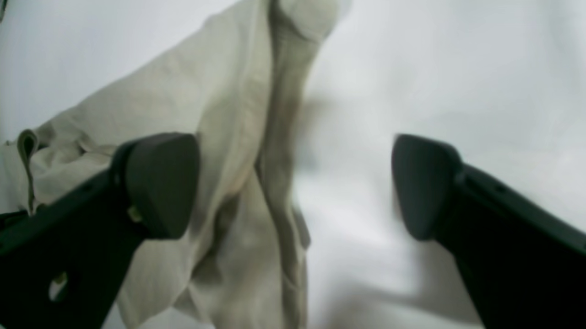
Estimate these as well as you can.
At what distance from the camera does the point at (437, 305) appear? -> 123 mm
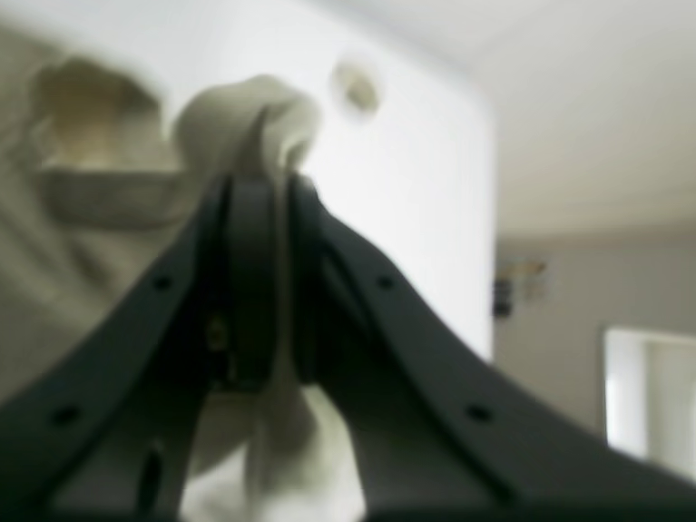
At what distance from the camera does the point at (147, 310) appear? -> 76 mm
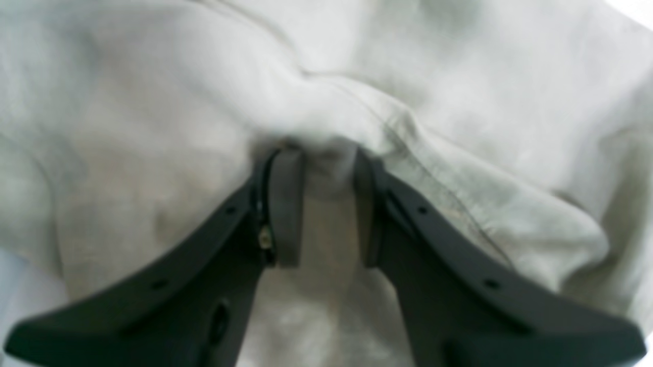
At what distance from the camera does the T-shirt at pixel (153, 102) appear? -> 113 mm
